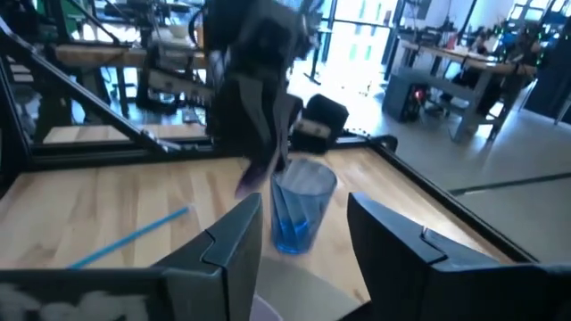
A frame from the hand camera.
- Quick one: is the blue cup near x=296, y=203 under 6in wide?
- Yes.
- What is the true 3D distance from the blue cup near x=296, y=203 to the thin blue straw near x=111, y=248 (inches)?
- Looks like 9.9in.
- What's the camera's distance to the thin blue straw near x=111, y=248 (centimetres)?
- Around 38.0cm.
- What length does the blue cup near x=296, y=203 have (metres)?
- Probably 0.135m.
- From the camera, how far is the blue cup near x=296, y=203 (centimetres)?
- Close to 35.9cm.
